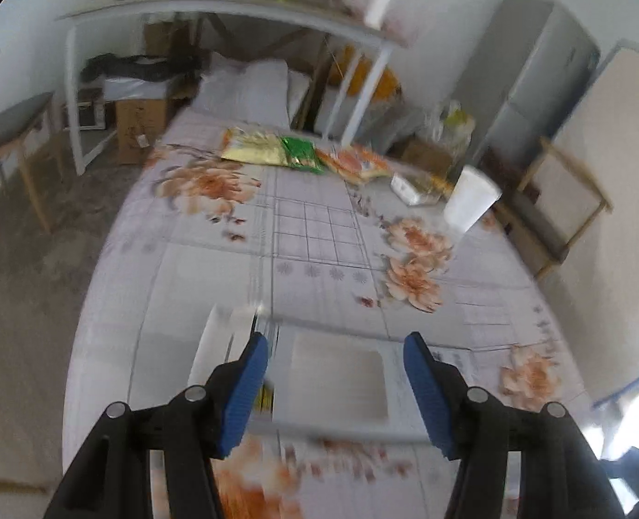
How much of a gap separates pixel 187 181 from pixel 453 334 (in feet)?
1.120

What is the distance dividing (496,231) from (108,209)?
1.152 meters

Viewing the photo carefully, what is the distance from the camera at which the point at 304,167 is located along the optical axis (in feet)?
1.240

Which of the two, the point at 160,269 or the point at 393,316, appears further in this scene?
the point at 393,316

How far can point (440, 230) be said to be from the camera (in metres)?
0.393

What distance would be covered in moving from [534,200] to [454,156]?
0.636 meters

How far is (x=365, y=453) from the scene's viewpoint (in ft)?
0.524

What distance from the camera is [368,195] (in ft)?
1.296

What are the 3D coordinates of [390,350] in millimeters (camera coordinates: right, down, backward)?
(60, 77, -226)

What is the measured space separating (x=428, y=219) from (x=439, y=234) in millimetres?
32

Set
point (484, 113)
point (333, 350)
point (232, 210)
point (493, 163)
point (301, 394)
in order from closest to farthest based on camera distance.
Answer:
1. point (301, 394)
2. point (333, 350)
3. point (232, 210)
4. point (493, 163)
5. point (484, 113)

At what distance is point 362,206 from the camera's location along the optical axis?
0.367 m

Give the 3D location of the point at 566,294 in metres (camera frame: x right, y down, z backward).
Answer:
(1.266, 0.166, -1.040)

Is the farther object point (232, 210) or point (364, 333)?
point (232, 210)

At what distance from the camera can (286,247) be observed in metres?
0.275

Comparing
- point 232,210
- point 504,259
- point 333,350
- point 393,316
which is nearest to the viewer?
point 333,350

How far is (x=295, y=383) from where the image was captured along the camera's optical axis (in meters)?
0.186

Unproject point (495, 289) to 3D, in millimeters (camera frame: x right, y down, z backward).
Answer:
(244, 40, -339)

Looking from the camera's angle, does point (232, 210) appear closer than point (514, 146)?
Yes

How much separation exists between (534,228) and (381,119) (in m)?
0.912

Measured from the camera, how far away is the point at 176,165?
1.055 feet

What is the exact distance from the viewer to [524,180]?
3.271ft

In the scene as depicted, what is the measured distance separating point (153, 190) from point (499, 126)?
1844 mm
